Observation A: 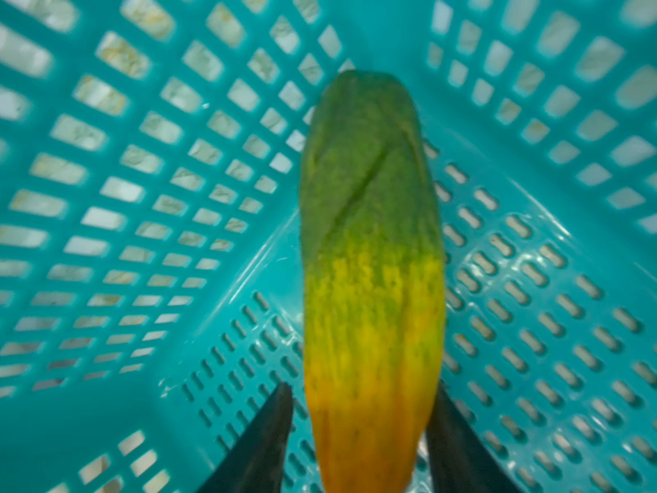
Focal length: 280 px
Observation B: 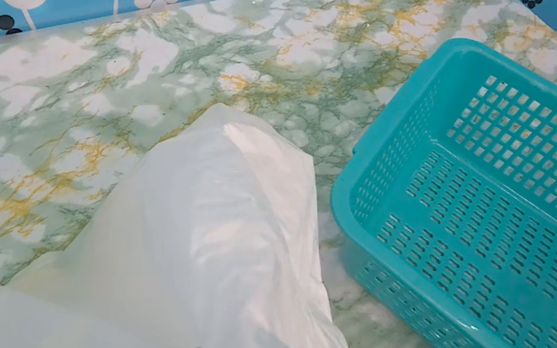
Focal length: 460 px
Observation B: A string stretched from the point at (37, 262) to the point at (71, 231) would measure 35 mm.
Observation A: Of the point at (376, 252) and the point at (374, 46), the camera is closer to the point at (376, 252).
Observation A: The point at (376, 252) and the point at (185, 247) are 79 mm apart.
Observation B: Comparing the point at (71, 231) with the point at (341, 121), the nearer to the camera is the point at (71, 231).
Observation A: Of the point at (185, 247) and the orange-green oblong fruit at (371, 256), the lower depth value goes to the orange-green oblong fruit at (371, 256).
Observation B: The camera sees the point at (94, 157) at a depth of 426 mm.
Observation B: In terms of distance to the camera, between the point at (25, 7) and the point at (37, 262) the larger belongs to the point at (25, 7).
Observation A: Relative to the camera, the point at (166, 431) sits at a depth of 145 mm.
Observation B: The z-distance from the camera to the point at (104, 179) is 416 mm.
